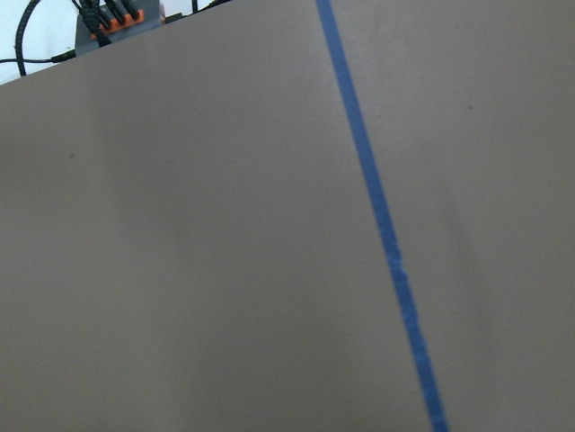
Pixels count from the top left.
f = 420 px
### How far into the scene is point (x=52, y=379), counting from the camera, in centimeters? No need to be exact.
30

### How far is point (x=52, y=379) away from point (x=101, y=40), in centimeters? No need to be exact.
29

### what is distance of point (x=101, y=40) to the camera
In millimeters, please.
377

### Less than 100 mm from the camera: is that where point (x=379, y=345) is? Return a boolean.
false

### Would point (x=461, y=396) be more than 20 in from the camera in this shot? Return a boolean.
false

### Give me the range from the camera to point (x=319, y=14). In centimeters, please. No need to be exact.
31

